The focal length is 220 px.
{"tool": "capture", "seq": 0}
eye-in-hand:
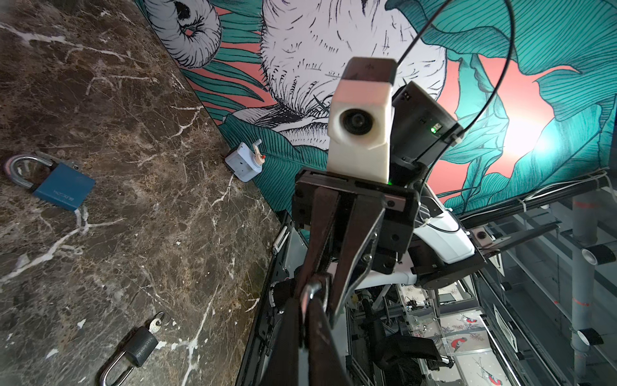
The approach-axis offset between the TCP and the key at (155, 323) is 0.13 m.
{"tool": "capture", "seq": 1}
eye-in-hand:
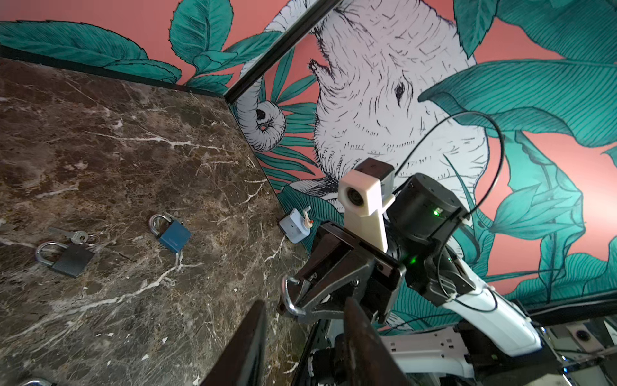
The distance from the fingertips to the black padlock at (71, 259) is 0.34 m.
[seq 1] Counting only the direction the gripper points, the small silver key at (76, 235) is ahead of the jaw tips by 0.17 m.
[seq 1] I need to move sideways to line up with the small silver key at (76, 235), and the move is 0.30 m to the left.
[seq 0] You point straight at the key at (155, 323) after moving 0.20 m to the left and 0.20 m down.
